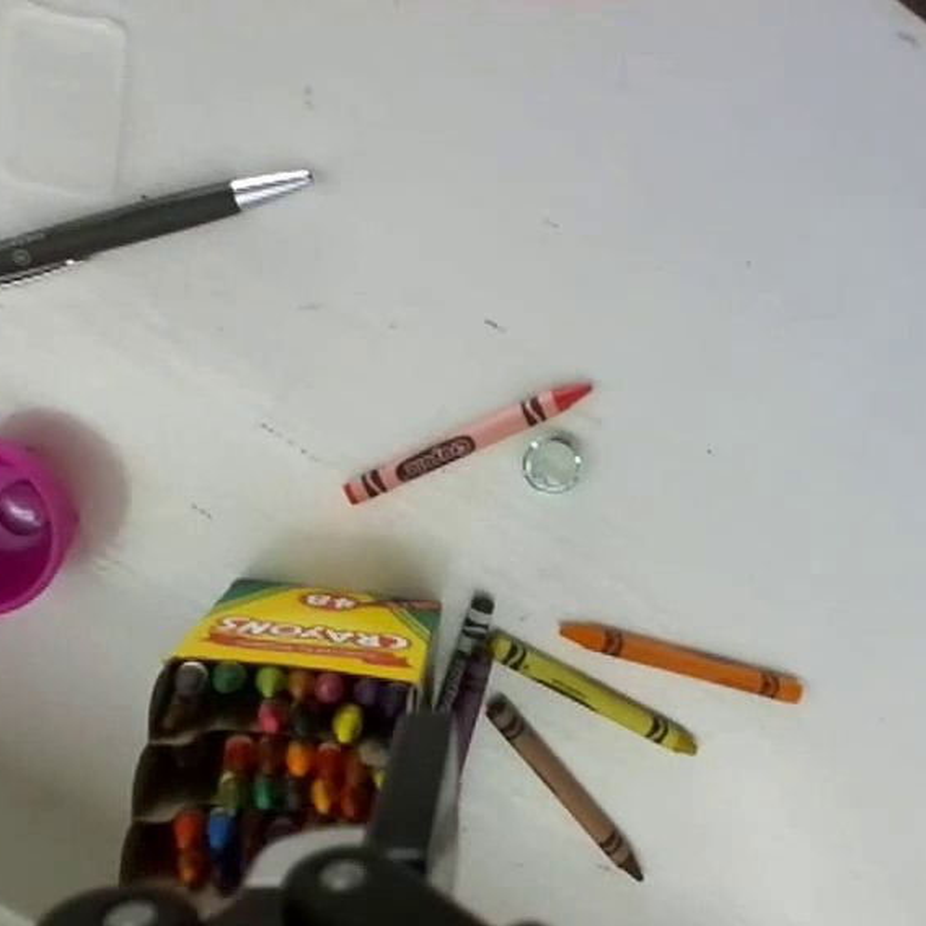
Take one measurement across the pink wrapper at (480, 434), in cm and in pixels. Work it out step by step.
Physical span ≈ 9.2 cm
Endpoints: (346, 497), (590, 384)
Span in the image = √((590 - 346)² + (497 - 384)²) = 269 px
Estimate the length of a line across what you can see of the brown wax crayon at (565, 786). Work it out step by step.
Physical span ≈ 9.3 cm
Endpoints: (489, 698), (643, 878)
Span in the image = √((643 - 489)² + (878 - 698)²) = 237 px
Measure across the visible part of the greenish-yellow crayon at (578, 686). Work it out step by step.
Physical span ≈ 8.6 cm
Endpoints: (492, 642), (697, 748)
Span in the image = √((697 - 492)² + (748 - 642)²) = 231 px
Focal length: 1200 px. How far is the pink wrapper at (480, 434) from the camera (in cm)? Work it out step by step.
Depth = focal length × physical span / span in the image = 1200 × 9.2 / 269 = 41.0 cm
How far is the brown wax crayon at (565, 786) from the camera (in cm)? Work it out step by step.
Depth = focal length × physical span / span in the image = 1200 × 9.3 / 237 = 47.1 cm
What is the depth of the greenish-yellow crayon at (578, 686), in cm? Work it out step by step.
Depth = focal length × physical span / span in the image = 1200 × 8.6 / 231 = 44.7 cm
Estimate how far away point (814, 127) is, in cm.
39.1
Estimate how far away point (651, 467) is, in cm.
42.0
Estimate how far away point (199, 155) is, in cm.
38.8
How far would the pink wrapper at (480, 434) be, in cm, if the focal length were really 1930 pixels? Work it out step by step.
Depth = focal length × physical span / span in the image = 1930 × 9.2 / 269 = 66.0 cm
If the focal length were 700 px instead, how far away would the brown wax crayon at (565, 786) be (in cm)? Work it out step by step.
Depth = focal length × physical span / span in the image = 700 × 9.3 / 237 = 27.5 cm
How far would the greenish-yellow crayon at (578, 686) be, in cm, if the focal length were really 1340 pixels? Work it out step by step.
Depth = focal length × physical span / span in the image = 1340 × 8.6 / 231 = 49.9 cm
